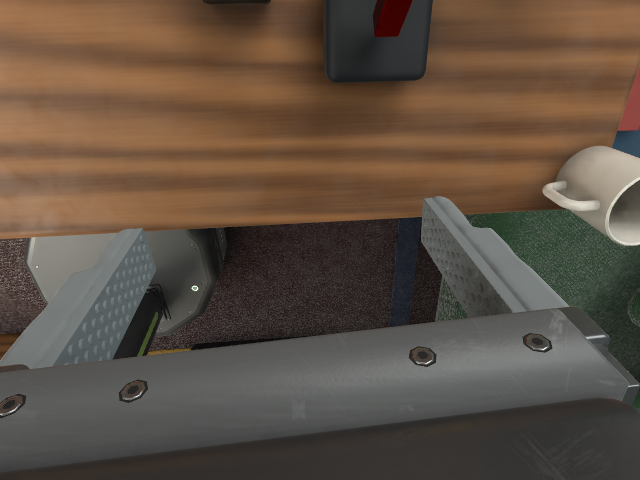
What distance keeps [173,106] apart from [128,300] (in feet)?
1.167

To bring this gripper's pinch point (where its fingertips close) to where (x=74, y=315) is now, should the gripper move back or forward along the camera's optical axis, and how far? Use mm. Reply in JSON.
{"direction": "back", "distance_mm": 53}

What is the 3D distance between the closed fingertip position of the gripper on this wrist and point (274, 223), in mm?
360

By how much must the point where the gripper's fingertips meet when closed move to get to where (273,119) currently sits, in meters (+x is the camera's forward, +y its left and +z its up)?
(0.289, 0.039, 0.134)

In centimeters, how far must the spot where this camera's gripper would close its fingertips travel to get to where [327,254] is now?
127.5

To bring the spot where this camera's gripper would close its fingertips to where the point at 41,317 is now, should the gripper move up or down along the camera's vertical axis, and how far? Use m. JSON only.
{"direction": "down", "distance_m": 0.024}

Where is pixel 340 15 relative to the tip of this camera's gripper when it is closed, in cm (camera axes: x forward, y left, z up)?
(20.0, -3.2, 20.2)

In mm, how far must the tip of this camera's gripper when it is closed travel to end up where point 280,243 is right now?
1243

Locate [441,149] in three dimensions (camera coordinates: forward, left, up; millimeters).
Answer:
(485, -147, 110)

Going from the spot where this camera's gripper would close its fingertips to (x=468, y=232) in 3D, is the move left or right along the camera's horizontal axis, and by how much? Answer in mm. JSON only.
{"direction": "right", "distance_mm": 62}

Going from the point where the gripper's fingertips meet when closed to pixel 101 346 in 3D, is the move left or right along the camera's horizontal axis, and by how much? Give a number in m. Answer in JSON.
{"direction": "left", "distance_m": 0.051}

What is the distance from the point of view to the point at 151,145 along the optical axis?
1.493ft

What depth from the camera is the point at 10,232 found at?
1.616ft

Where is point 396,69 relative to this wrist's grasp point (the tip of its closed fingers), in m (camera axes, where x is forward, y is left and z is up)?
(0.226, -0.088, 0.164)

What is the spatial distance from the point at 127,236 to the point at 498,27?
44.1 centimetres

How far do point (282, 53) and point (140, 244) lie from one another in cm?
33.4

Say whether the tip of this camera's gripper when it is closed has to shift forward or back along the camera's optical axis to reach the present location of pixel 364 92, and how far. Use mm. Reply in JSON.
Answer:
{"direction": "forward", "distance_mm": 282}

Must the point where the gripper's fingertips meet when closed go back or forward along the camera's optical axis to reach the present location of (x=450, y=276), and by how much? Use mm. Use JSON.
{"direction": "back", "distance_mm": 26}

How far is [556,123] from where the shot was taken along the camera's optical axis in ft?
1.577

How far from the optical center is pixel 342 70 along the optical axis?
15.21 inches
